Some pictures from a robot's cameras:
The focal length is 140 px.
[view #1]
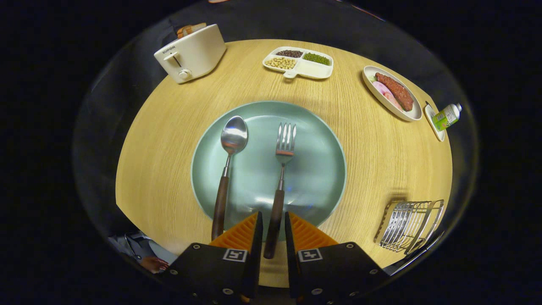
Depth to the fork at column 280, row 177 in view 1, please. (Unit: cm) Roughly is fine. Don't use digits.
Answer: Eighteen centimetres.
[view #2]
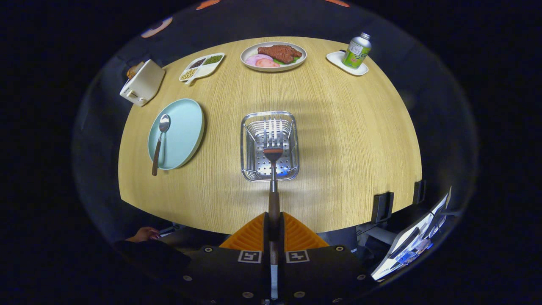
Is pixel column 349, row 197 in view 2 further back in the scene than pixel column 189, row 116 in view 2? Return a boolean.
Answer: False
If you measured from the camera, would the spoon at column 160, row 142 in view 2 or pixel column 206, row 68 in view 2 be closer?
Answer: The spoon at column 160, row 142 in view 2.
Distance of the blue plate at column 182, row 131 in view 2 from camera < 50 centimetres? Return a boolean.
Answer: True
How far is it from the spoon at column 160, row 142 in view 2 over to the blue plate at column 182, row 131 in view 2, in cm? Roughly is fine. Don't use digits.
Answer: Eight centimetres.
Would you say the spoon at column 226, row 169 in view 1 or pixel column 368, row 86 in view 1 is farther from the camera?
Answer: Pixel column 368, row 86 in view 1.
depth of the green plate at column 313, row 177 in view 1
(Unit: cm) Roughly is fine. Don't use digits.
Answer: Eighteen centimetres.
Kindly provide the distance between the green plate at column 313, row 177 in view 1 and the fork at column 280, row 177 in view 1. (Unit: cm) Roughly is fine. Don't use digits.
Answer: Five centimetres.
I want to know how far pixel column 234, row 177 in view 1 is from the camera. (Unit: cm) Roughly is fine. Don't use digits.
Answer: Nineteen centimetres.
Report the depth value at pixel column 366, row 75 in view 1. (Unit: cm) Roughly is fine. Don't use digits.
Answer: Twenty-one centimetres.
